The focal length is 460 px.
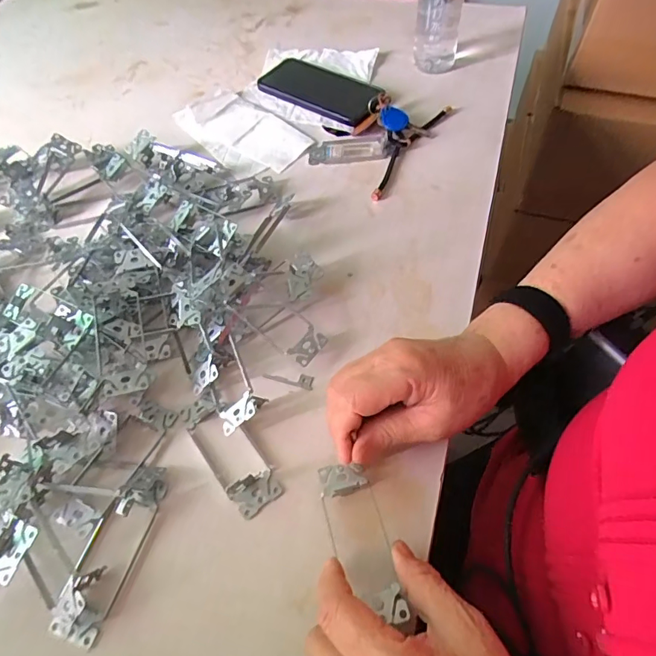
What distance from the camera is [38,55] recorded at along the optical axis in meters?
0.659

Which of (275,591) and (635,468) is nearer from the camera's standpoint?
(635,468)

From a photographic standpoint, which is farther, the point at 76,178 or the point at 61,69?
the point at 61,69

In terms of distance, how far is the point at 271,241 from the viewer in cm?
46.7

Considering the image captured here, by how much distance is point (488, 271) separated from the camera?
108.6cm

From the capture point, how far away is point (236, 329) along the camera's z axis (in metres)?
0.405

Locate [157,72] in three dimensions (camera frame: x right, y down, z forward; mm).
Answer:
(-242, -362, 644)

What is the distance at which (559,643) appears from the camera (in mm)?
279

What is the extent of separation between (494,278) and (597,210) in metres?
0.735

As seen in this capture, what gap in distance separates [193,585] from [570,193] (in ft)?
2.719

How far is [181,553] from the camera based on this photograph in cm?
31.2

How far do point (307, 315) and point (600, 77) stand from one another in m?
0.626

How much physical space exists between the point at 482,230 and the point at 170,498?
14.81 inches

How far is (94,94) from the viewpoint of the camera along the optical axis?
613mm

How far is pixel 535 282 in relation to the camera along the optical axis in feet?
1.146

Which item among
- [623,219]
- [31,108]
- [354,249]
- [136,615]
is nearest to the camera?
[136,615]

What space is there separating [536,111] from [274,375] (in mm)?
974

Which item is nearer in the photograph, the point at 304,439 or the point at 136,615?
the point at 136,615

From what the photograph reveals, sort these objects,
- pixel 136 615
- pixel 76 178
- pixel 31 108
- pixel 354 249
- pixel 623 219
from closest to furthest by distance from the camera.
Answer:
pixel 136 615, pixel 623 219, pixel 354 249, pixel 76 178, pixel 31 108

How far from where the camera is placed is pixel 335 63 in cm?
63.8

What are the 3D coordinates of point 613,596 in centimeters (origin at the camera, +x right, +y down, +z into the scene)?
(13.3, 12.5, 21.2)

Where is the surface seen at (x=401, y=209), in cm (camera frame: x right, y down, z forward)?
(7.9, -12.8, 49.2)

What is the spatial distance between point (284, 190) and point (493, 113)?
0.283 m
